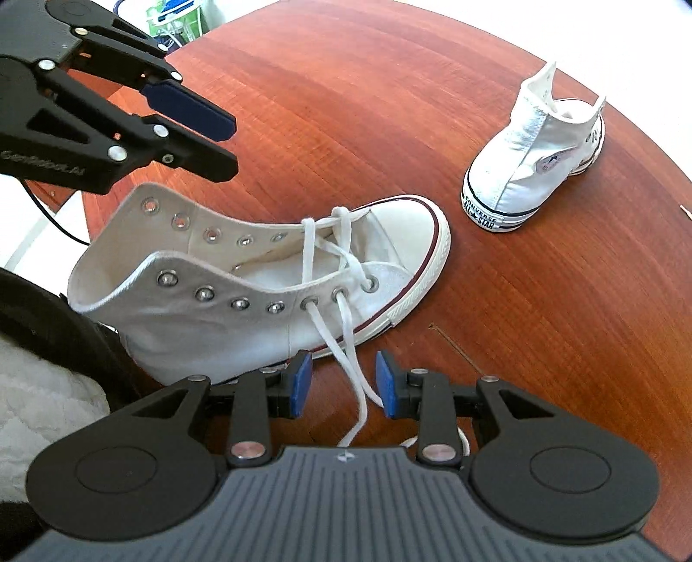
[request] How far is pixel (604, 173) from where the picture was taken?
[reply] 0.274 m
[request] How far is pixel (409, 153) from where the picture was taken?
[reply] 0.299 m
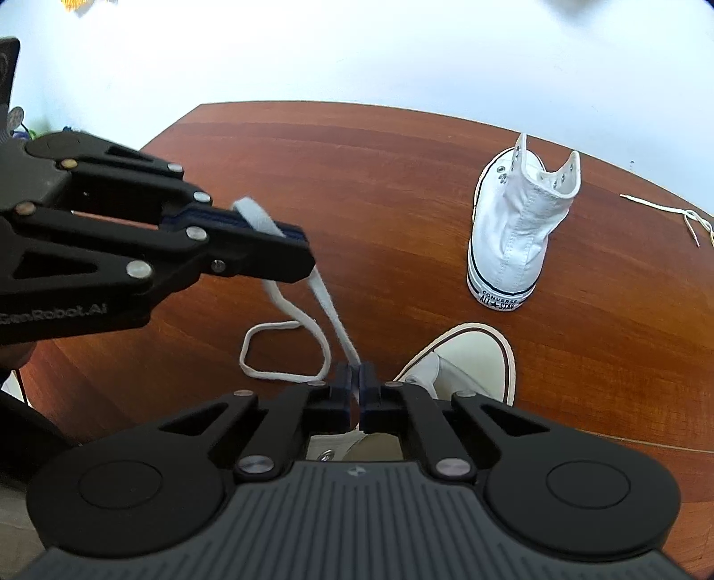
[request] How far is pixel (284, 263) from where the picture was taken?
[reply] 0.127 m
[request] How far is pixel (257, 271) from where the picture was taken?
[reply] 0.123 m
